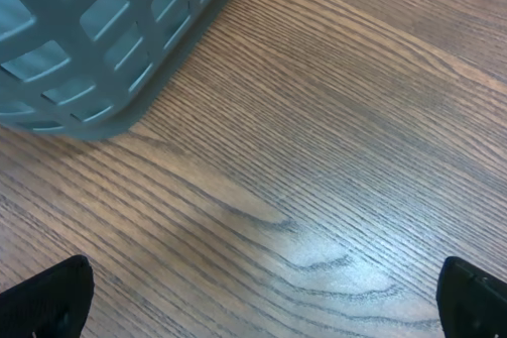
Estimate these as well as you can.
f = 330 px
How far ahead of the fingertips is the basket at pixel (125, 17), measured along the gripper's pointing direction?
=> 6.9cm
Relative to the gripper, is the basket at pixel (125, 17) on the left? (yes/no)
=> yes
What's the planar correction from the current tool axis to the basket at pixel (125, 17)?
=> 5.2cm left, 6.6cm up
